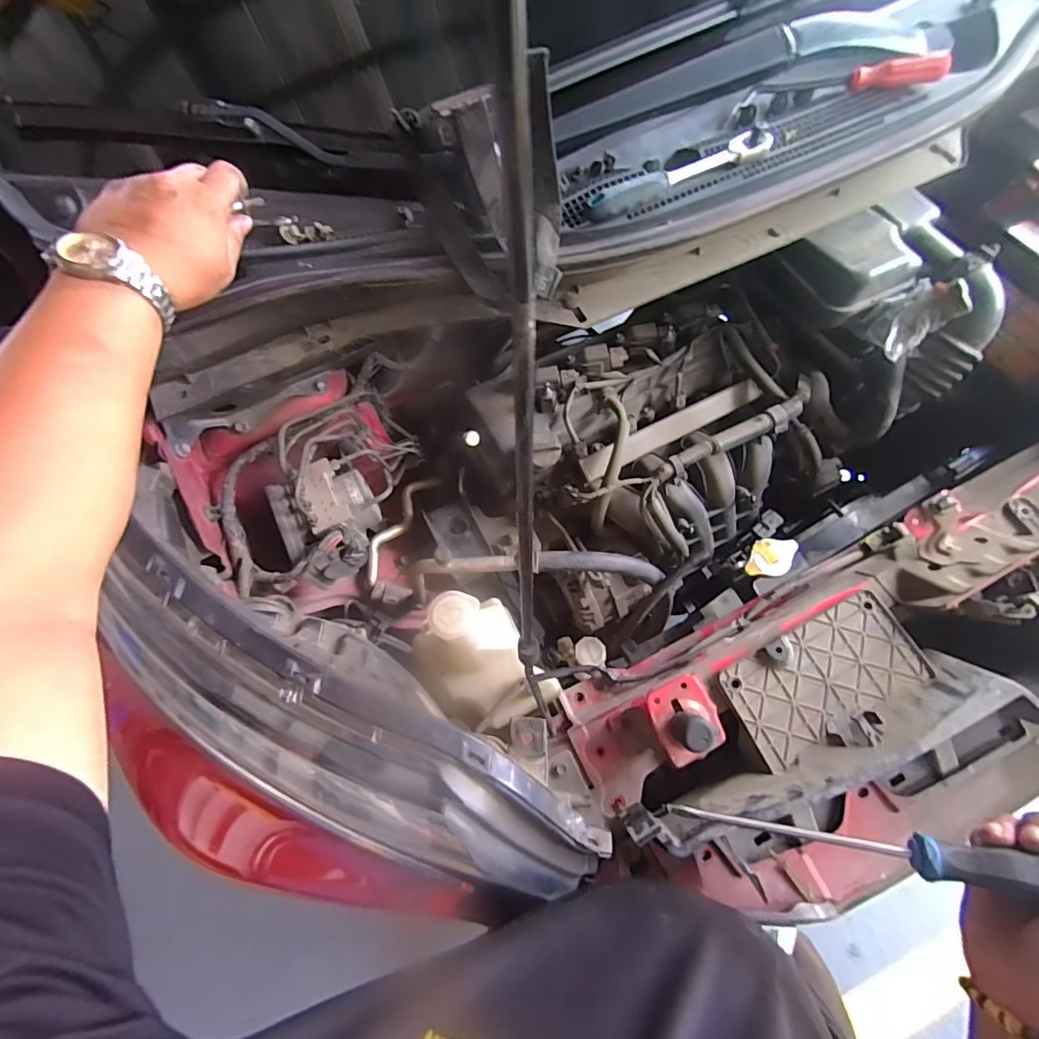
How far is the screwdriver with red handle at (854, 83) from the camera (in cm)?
49.6
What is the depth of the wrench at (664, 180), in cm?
45.3
